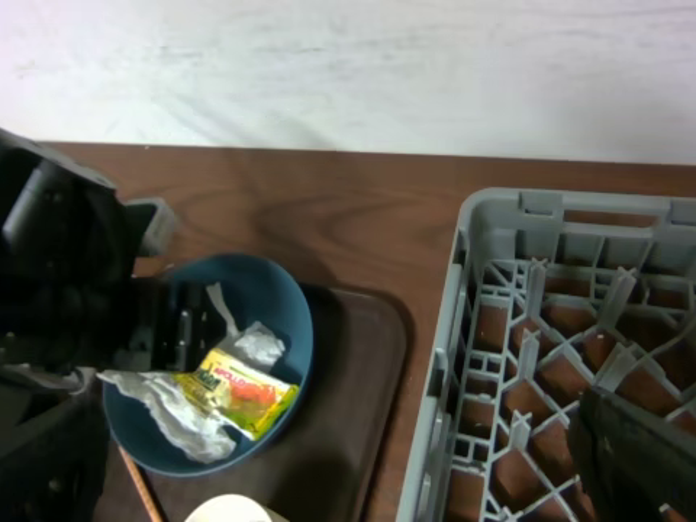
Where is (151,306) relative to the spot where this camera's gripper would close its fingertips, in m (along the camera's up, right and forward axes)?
(0.003, -0.133, 0.226)

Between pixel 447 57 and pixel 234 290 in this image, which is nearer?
pixel 447 57

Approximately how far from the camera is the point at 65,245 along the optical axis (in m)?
0.25

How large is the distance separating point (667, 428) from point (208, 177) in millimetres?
590

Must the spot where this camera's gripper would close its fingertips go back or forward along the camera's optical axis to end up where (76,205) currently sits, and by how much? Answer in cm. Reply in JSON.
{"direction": "forward", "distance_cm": 15.2}

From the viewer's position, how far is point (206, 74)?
51.4 cm

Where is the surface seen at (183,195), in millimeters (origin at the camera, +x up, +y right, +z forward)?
(85, -212, 596)

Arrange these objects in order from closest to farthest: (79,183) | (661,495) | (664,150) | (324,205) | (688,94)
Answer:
(661,495) → (79,183) → (688,94) → (664,150) → (324,205)

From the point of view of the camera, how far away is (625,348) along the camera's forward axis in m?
0.34

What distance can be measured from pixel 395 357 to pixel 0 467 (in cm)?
36.3

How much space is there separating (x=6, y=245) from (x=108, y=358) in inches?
4.42

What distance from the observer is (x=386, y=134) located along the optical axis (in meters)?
0.52

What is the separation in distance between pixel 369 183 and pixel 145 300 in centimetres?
28.4

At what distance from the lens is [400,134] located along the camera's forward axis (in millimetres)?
510

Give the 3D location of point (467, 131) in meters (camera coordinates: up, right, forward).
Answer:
(0.131, 0.120, 0.479)

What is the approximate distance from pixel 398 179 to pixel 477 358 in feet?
0.73

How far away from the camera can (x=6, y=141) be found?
219mm

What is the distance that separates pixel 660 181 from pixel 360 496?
1.250 feet

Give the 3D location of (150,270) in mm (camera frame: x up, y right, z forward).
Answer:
(-11, -233, 545)

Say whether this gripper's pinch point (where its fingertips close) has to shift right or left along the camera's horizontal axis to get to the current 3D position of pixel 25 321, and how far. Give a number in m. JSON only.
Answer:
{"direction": "left", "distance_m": 0.173}

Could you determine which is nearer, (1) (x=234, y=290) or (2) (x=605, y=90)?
(2) (x=605, y=90)

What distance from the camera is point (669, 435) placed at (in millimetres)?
73

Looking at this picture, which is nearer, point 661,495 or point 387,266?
point 661,495

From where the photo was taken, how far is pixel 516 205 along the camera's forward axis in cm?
35.5

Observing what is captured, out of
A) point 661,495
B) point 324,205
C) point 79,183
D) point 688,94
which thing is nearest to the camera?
point 661,495

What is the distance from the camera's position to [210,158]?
2.027ft

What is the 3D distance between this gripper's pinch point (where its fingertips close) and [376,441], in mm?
306
